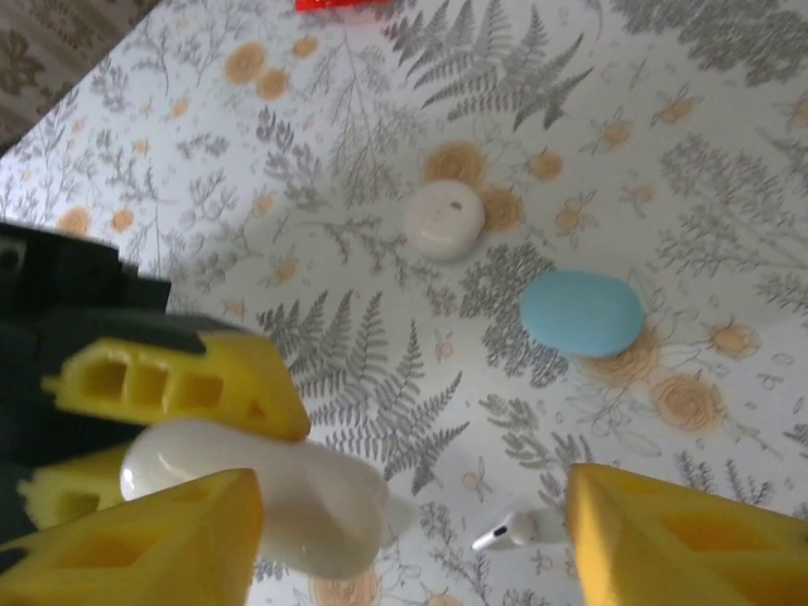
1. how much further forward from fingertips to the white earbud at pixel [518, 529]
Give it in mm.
100mm
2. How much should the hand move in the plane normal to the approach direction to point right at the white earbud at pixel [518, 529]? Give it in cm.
5.4cm right, 13.0cm down
